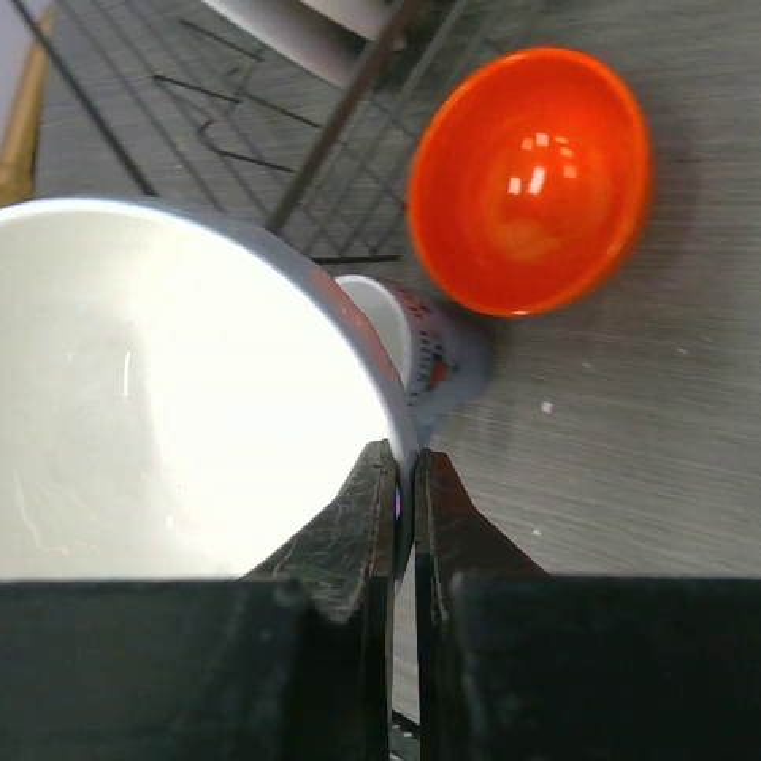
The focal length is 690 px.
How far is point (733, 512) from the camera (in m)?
0.287
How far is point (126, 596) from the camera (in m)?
0.034
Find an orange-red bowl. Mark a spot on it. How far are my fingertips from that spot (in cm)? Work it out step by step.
Where the fingertips would meet: pixel (406, 460), depth: about 14.9 cm
Orange-red bowl: pixel (531, 181), depth: about 31.4 cm
Forward = object depth - fingertip depth = 31.4 - 14.9 = 16.5 cm
Right of the fingertips: about 5.4 cm
Down from the fingertips: about -10.9 cm
Straight-line distance = sqrt(forward^2 + right^2 + down^2) = sqrt(16.5^2 + 5.4^2 + (-10.9)^2) = 20.5 cm
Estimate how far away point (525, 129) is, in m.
0.308
